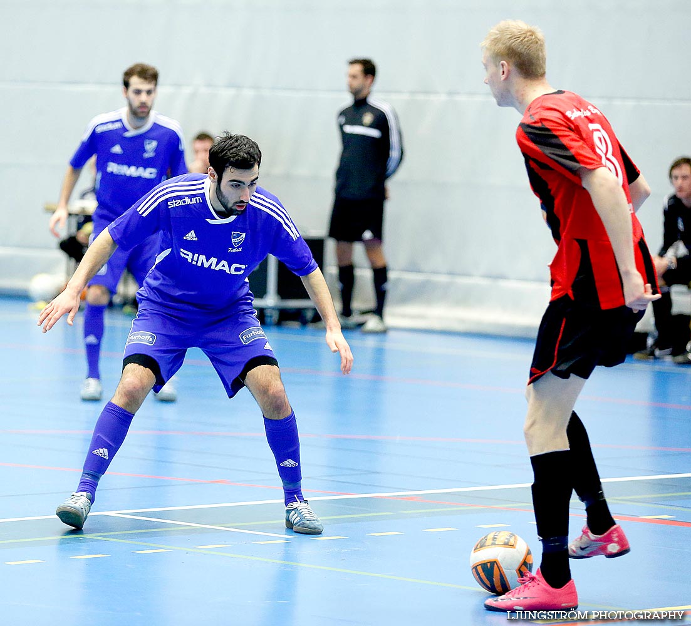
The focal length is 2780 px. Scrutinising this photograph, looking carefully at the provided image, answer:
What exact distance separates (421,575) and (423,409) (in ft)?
30.6

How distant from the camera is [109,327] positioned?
29.0 meters

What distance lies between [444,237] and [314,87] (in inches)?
113

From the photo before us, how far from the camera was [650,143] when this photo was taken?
27953 mm

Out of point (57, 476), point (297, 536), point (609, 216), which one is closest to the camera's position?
point (609, 216)

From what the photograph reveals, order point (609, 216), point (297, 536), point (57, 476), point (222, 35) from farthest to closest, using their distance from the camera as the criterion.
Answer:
point (222, 35) → point (57, 476) → point (297, 536) → point (609, 216)

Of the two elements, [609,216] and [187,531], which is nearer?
[609,216]

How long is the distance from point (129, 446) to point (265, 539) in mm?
4430

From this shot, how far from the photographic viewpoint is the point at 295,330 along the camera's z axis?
98.6ft

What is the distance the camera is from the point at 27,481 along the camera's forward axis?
12.8 m

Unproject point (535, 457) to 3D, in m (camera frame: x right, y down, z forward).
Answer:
(0.60, 0.46, 8.81)

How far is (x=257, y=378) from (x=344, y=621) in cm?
311

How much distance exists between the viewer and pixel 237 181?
427 inches

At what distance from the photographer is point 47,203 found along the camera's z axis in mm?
37156

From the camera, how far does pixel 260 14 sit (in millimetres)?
33594

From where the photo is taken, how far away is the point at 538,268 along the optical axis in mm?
29562

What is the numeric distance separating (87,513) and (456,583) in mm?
1822

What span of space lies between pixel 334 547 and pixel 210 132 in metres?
23.8

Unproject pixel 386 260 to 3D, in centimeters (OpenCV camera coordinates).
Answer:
(46, -60, 3162)

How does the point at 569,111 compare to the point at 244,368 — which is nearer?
the point at 569,111

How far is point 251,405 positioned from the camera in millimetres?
19078

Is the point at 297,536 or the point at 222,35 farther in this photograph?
the point at 222,35

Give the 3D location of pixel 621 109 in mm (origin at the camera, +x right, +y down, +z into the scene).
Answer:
(2801, -2066, 28234)
